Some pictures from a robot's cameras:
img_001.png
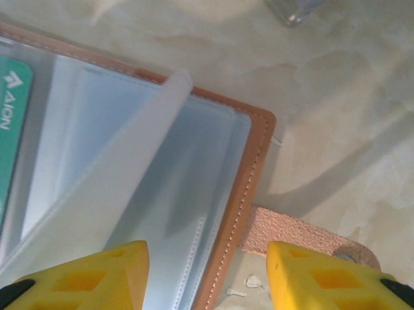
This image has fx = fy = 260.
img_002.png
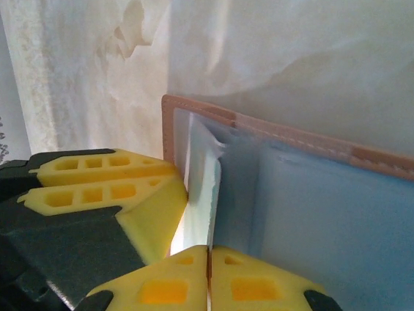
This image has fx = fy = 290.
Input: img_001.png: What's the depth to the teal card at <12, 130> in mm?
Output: 81 mm
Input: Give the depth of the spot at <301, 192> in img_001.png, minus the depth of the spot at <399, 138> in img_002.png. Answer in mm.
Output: 48 mm
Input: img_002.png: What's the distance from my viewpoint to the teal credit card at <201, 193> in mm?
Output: 128 mm
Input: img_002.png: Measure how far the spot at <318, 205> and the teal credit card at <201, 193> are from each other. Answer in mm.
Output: 54 mm
